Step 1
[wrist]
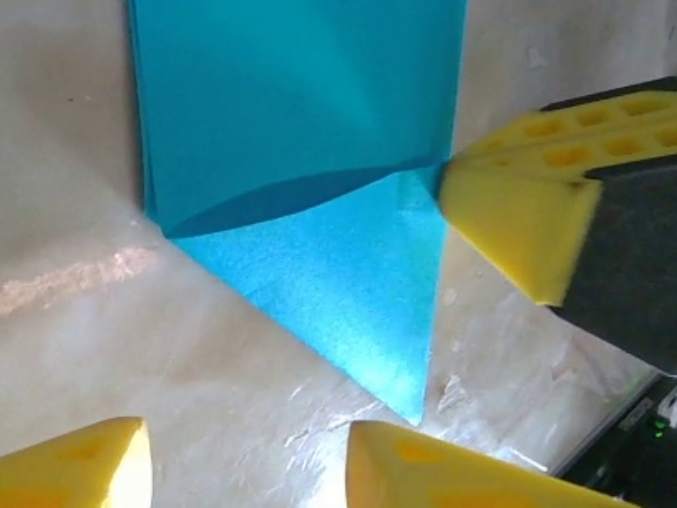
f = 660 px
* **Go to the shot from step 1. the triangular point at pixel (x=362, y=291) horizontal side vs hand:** right
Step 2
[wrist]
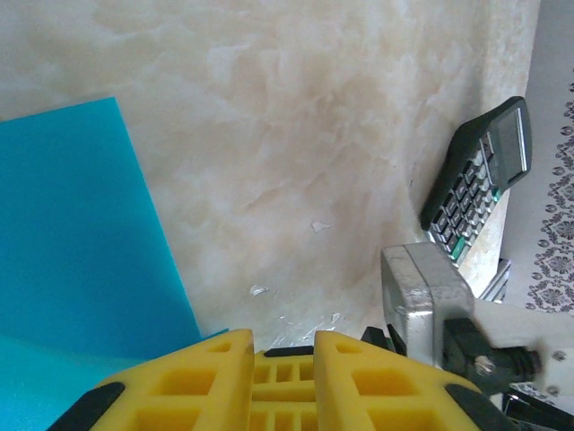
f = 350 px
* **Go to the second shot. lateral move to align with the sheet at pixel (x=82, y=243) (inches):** left: 2.6
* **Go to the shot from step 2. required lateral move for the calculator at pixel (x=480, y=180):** right
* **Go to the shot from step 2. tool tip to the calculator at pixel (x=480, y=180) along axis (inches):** 9.4
